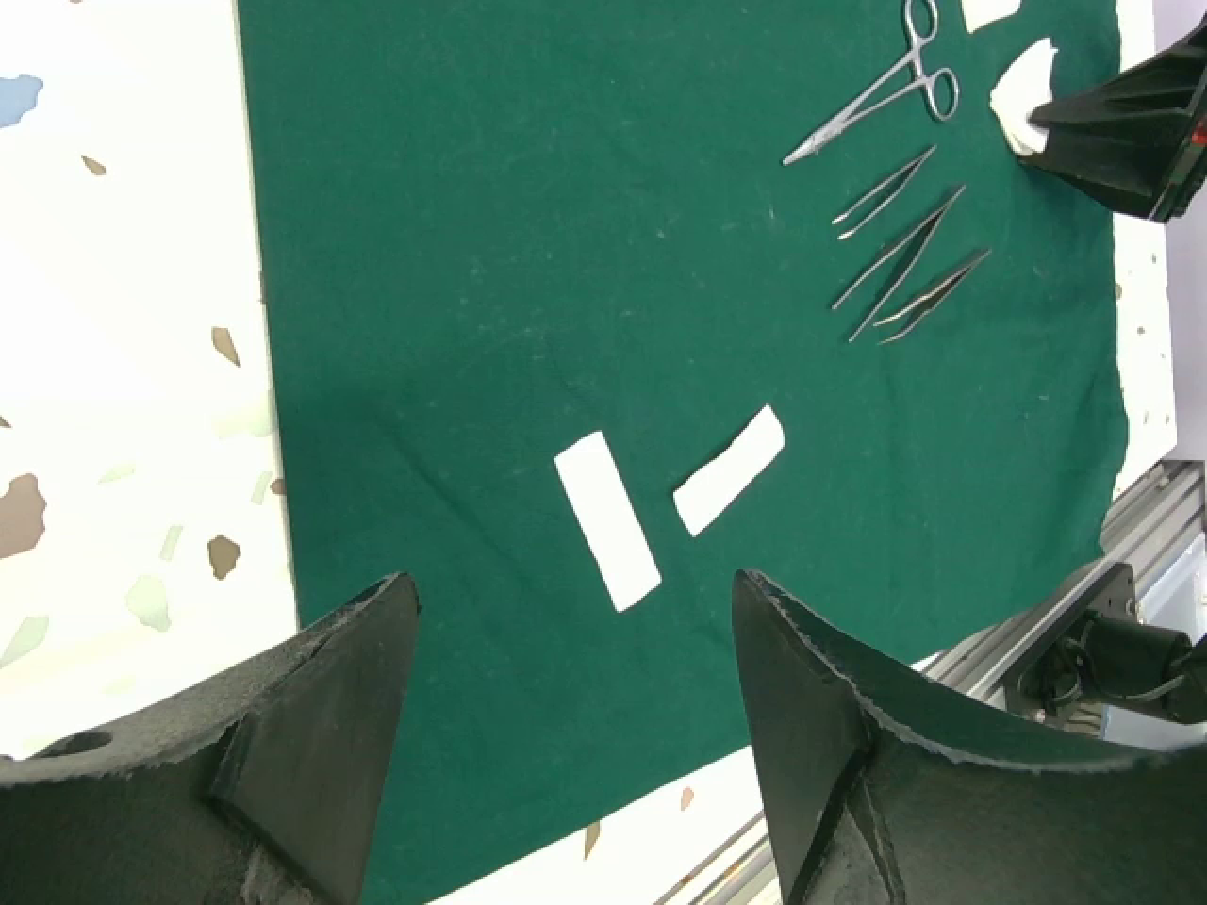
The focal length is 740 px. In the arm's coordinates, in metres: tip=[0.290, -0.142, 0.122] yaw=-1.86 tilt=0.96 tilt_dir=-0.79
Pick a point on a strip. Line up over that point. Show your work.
Strip: pixel (589, 472)
Going straight down, the gripper lands at: (392, 521)
Error right in the image ≈ 0.076 m
Error up in the image ≈ 0.013 m
Image right, in the arm's axes = (cos(yaw), sin(yaw)) = (cos(-1.86), sin(-1.86)) = (-0.285, -0.958)
Image up, in the arm's axes = (-sin(yaw), cos(yaw)) = (0.958, -0.285)
Move = error right * image right + error up * image up = 0.076 * (-0.285, -0.958) + 0.013 * (0.958, -0.285) = (-0.009, -0.077) m
Target = tip + move = (0.290, -0.142) + (-0.009, -0.077) = (0.281, -0.219) m
Length of the move = sqrt((-0.009)^2 + (-0.077)^2) = 0.078 m
Lined up before the move (within 0.02 m)? 0.078 >= 0.02, so no
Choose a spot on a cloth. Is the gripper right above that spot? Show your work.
Cloth: pixel (538, 230)
Going straight down, the gripper lands at: (392, 521)
Error right in the image ≈ 0.053 m
Error up in the image ≈ 0.101 m
Image right, in the arm's axes = (cos(yaw), sin(yaw)) = (cos(-1.86), sin(-1.86)) = (-0.285, -0.958)
Image up, in the arm's axes = (-sin(yaw), cos(yaw)) = (0.958, -0.285)
Move = error right * image right + error up * image up = 0.053 * (-0.285, -0.958) + 0.101 * (0.958, -0.285) = (0.082, -0.080) m
Target = tip + move = (0.290, -0.142) + (0.082, -0.080) = (0.372, -0.222) m
Length of the move = sqrt(0.082^2 + (-0.080)^2) = 0.115 m
Lined up (within 0.02 m)? 0.115 >= 0.02, so no
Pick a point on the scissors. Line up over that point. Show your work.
Scissors: pixel (925, 80)
Going straight down, the gripper lands at: (392, 521)
Error right in the image ≈ 0.294 m
Error up in the image ≈ 0.221 m
Image right, in the arm's axes = (cos(yaw), sin(yaw)) = (cos(-1.86), sin(-1.86)) = (-0.285, -0.958)
Image up, in the arm's axes = (-sin(yaw), cos(yaw)) = (0.958, -0.285)
Move = error right * image right + error up * image up = 0.294 * (-0.285, -0.958) + 0.221 * (0.958, -0.285) = (0.128, -0.345) m
Target = tip + move = (0.290, -0.142) + (0.128, -0.345) = (0.418, -0.487) m
Length of the move = sqrt(0.128^2 + (-0.345)^2) = 0.368 m
Lined up before the move (within 0.02 m)? 0.368 >= 0.02, so no
